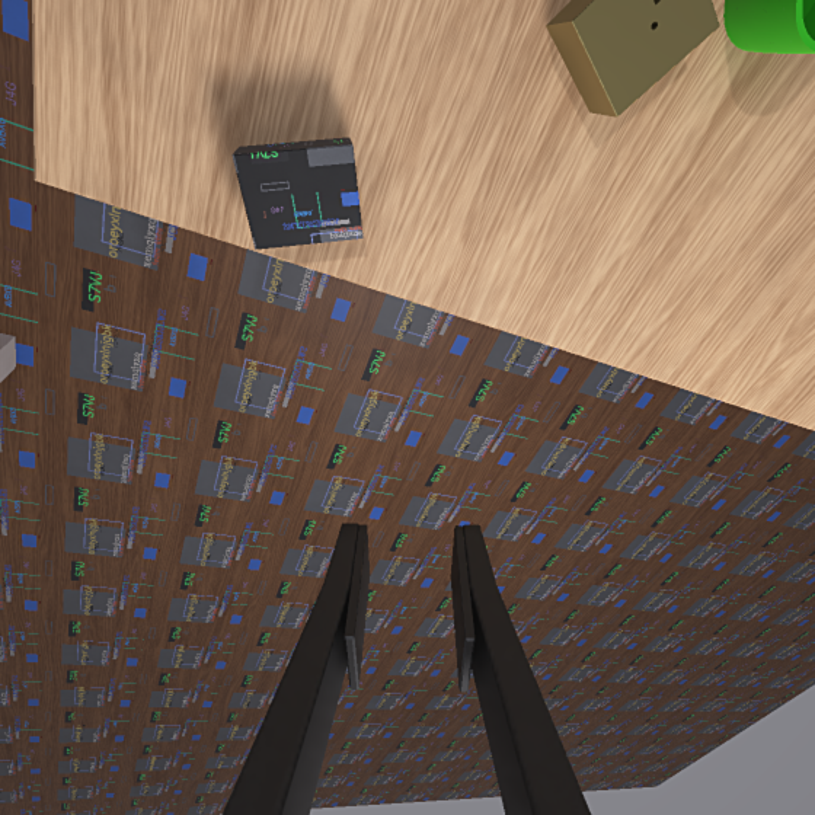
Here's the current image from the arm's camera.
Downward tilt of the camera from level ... 53 degrees
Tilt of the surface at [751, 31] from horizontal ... 88 degrees
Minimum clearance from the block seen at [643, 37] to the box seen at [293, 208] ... 15 centimetres
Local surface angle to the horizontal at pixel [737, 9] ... 87 degrees
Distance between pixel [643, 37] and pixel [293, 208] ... 26 centimetres
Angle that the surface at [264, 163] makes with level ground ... 0 degrees
